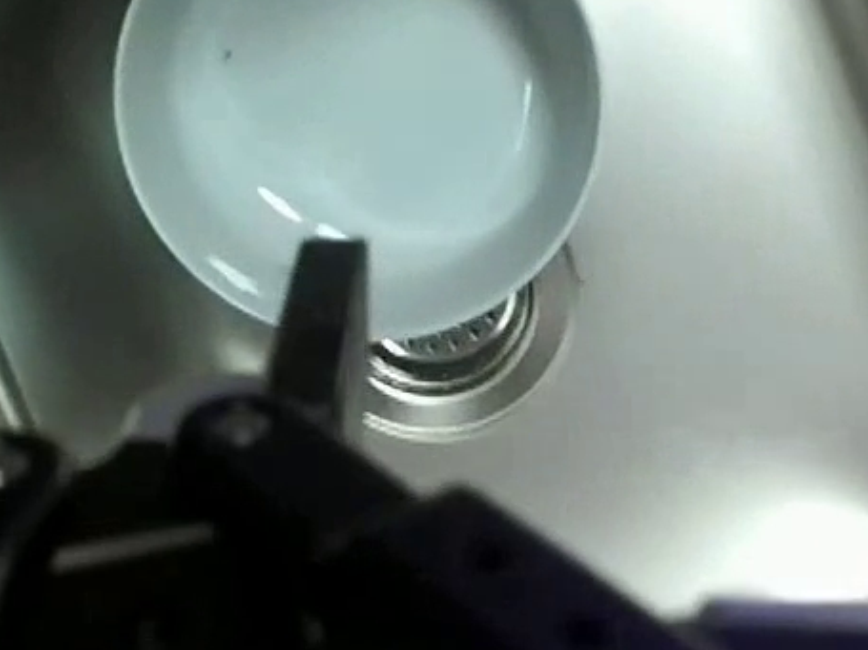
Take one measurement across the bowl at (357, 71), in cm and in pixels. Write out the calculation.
True size ≈ 18.0 cm
Edges: (123, 31), (593, 164)
Apparent size = sqrt((593 - 123)^2 + (164 - 31)^2) = 488 px
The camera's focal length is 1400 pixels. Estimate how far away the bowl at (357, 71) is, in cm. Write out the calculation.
Depth = focal length * true size / apparent size = 1400 * 18.0 / 488 = 51.6 cm
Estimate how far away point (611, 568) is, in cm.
59.0
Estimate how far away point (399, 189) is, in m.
0.561
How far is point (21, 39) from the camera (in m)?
0.500
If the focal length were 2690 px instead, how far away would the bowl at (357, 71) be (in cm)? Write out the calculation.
Depth = focal length * true size / apparent size = 2690 * 18.0 / 488 = 99.2 cm
